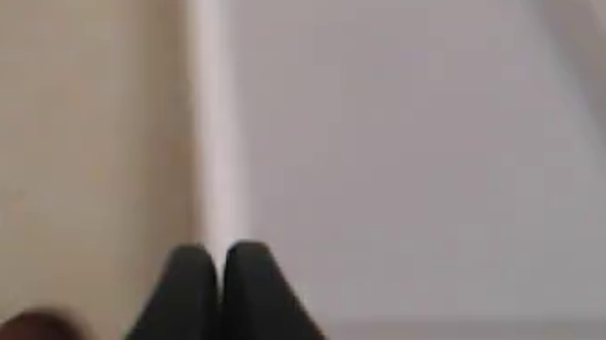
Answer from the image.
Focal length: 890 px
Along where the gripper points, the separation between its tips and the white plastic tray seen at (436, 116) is 0.26 metres.
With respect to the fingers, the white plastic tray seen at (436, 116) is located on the right.
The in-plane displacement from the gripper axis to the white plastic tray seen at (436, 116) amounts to 0.10 metres right and 0.09 metres down.
